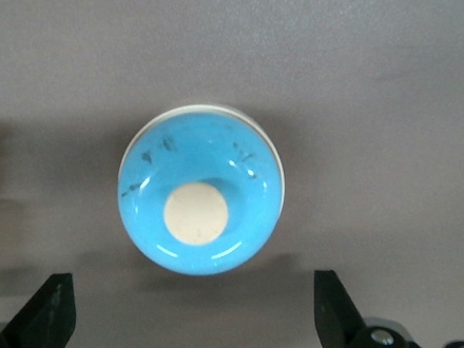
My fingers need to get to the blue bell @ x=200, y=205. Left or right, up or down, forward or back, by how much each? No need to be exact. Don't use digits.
right: zero centimetres, up: four centimetres and back: three centimetres
